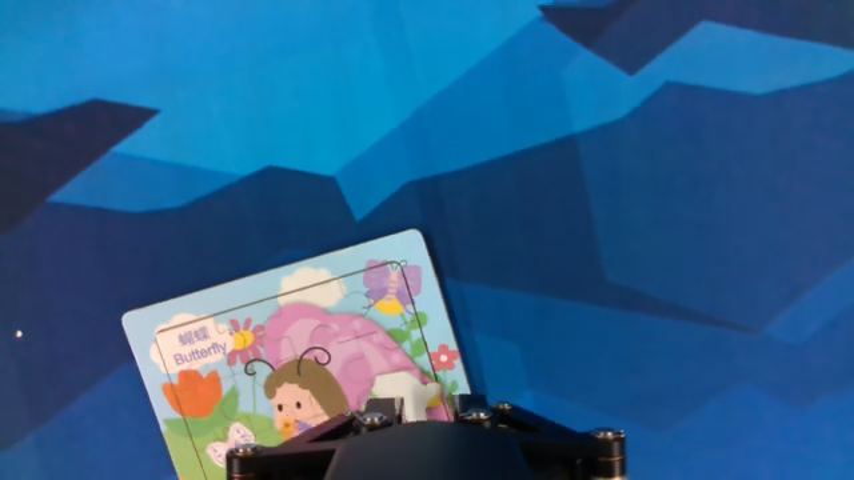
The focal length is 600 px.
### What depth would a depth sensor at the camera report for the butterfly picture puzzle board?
About 0.285 metres

